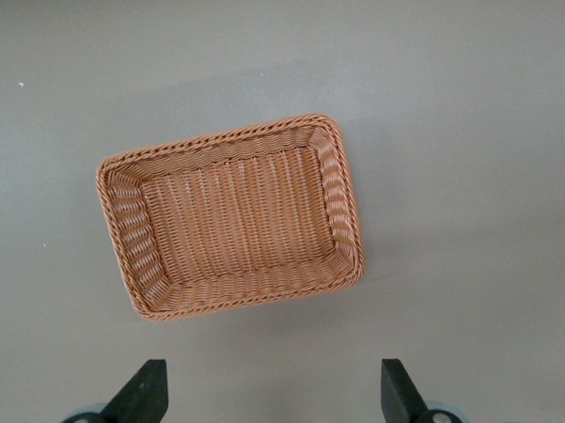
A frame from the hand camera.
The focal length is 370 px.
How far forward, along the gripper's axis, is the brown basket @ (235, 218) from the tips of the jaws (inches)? Roughly 16.0 inches ahead of the tips.
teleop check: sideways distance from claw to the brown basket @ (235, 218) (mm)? Approximately 87 millimeters left.
